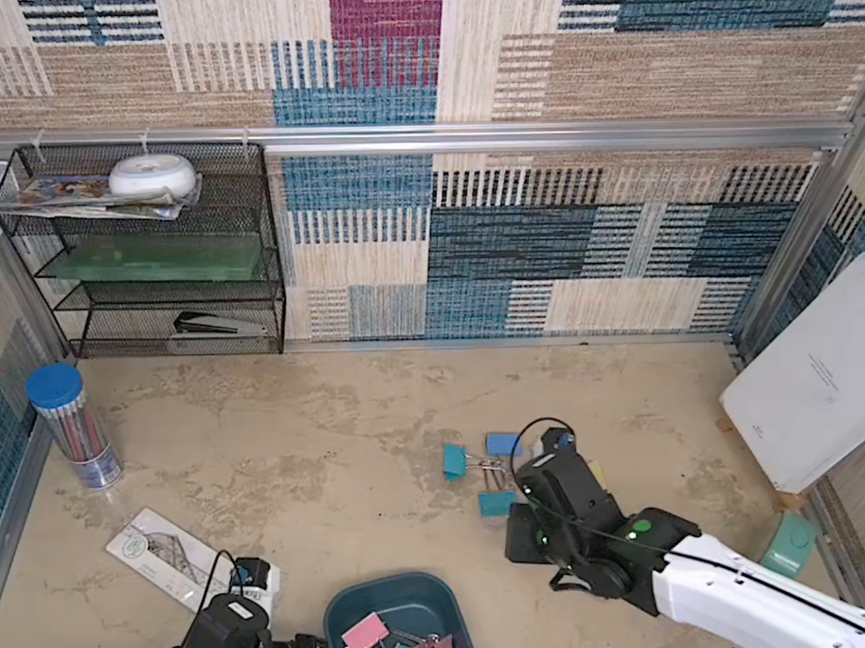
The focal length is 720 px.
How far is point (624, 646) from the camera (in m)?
0.904
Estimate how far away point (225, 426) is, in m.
1.131
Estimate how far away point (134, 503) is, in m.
1.052
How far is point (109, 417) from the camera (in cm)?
114.9
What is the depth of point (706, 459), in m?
1.075
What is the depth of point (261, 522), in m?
1.018
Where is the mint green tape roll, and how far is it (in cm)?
(795, 534), 84.9 cm
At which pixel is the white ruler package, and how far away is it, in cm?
(181, 561), 97.5 cm
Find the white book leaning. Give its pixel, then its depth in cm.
(851, 362), 92.3 cm
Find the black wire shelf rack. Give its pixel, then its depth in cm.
(152, 248), 108.6 cm
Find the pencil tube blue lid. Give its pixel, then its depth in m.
(55, 392), 0.908 m
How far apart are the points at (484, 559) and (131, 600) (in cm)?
47.5
